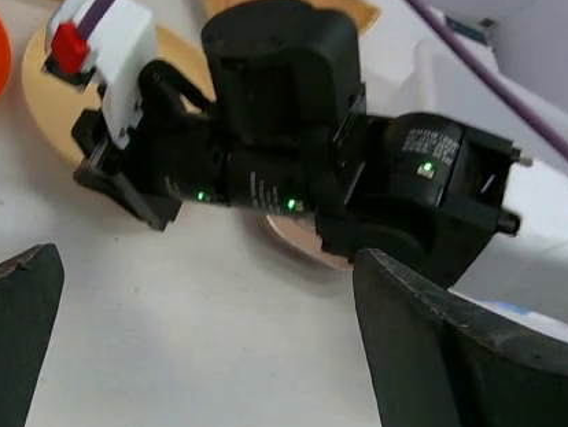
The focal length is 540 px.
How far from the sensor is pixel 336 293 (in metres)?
0.555

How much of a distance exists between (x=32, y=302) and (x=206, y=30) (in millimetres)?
163

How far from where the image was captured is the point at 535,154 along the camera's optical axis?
758 mm

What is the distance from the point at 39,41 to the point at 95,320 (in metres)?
0.252

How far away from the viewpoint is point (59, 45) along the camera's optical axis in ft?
0.809

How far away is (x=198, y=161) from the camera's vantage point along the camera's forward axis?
300 mm

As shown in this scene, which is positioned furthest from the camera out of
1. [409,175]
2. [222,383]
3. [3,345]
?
[222,383]

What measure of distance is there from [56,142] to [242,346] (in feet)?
0.777

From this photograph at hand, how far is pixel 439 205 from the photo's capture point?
25.1 cm

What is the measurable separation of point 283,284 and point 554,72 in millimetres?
672

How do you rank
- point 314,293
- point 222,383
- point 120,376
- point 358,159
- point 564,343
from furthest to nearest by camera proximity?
point 314,293 → point 222,383 → point 120,376 → point 358,159 → point 564,343

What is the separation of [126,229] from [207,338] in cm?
11.5

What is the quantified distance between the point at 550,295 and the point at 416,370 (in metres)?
0.194

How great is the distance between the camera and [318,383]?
0.506 m

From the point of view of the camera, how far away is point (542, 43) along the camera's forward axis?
95.0 cm

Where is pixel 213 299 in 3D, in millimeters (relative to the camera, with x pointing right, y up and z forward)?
(-63, -76, 472)

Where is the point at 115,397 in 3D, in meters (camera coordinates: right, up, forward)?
(-0.126, -0.138, 0.395)

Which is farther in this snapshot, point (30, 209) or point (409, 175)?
point (30, 209)

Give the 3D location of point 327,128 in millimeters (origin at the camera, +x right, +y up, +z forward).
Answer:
(20, 40, 254)

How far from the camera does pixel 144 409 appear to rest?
40.5 cm

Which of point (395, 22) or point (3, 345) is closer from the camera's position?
point (3, 345)

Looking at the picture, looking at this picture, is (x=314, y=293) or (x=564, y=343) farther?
(x=314, y=293)

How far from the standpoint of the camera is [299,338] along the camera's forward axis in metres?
0.511
